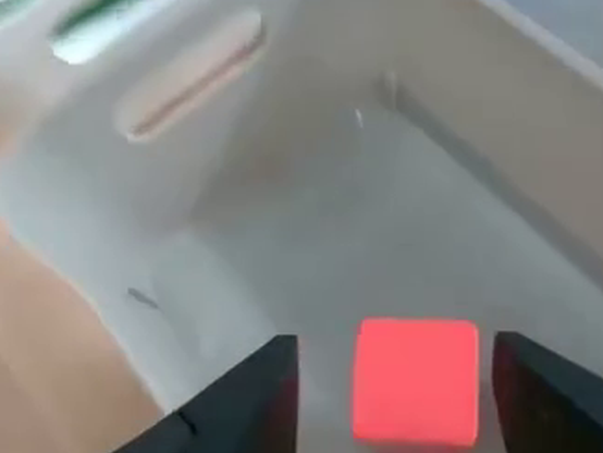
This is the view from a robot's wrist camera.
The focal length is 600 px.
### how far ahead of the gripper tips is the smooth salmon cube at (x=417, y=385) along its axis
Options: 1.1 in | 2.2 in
1.1 in

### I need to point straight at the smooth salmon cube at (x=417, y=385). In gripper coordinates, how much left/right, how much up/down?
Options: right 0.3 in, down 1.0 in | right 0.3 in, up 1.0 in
right 0.3 in, down 1.0 in

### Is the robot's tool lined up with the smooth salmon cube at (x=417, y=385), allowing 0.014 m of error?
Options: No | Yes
No

